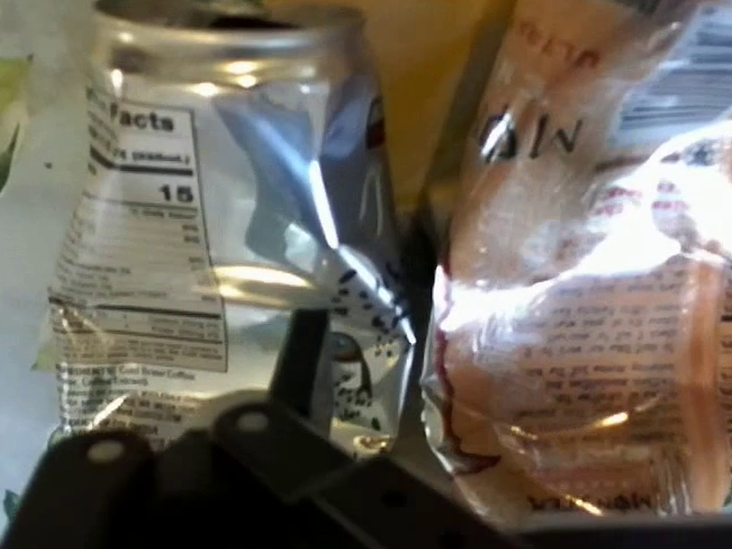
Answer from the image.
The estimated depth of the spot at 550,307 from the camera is 18 cm.
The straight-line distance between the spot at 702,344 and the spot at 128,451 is 14 cm.
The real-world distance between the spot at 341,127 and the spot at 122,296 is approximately 6 cm.
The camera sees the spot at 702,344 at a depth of 19 cm.
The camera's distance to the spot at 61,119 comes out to 21 cm.
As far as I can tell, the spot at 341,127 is 16 cm from the camera.
